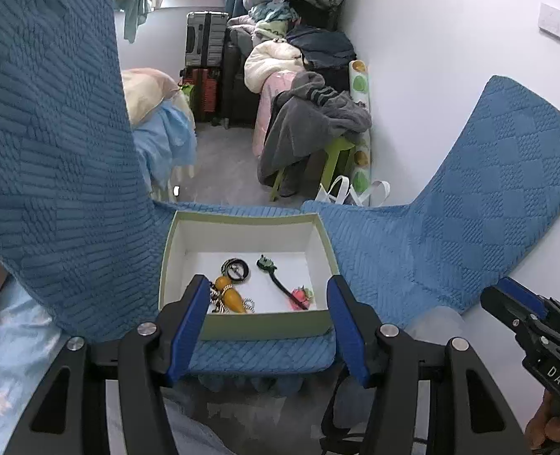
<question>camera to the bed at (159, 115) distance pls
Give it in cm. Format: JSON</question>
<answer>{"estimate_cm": 60.4}</answer>
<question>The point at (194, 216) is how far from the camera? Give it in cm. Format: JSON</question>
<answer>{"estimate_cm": 40.2}</answer>
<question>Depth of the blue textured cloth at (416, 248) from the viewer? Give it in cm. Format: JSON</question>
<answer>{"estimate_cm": 60.7}</answer>
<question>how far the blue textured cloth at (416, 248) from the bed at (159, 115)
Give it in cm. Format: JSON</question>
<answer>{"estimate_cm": 78.9}</answer>
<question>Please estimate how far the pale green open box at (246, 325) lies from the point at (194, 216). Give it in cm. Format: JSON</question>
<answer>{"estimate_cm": 19.4}</answer>
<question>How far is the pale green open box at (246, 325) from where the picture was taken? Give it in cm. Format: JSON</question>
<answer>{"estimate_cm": 32.0}</answer>
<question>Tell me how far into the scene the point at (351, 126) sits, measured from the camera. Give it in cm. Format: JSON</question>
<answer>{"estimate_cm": 85.4}</answer>
